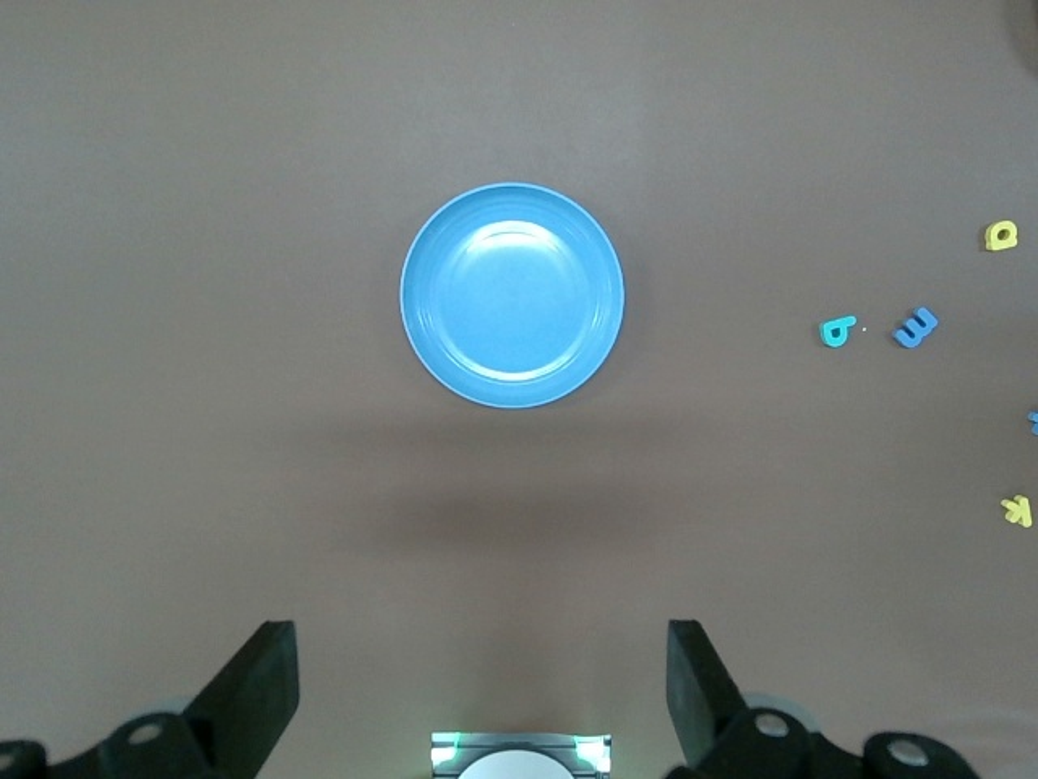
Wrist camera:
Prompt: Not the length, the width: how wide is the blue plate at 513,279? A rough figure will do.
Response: 20cm.

